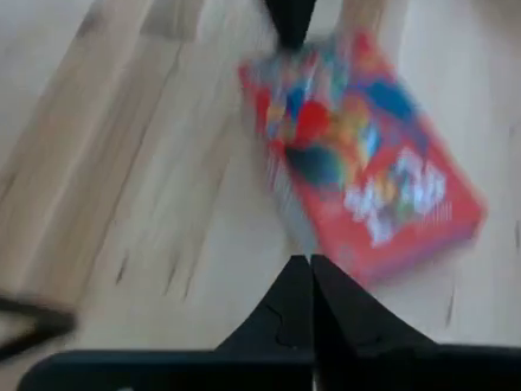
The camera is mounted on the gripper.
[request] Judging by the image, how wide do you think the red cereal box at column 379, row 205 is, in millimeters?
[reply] Looks like 83 mm.
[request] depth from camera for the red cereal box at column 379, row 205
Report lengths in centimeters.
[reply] Roughly 17 cm from the viewpoint.
